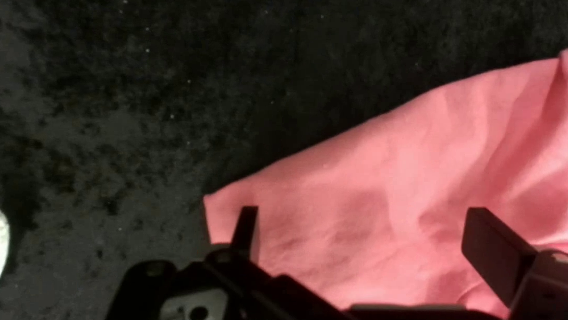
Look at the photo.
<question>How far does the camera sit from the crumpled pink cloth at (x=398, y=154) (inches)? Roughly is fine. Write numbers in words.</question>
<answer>Seven inches</answer>
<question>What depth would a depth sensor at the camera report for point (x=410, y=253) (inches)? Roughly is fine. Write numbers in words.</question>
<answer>Seven inches</answer>
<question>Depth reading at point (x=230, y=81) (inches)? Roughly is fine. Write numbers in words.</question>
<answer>Seven inches</answer>
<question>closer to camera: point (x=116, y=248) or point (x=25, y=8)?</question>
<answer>Point (x=25, y=8)</answer>
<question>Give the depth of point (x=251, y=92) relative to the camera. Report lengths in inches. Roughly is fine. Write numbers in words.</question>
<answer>Seven inches</answer>
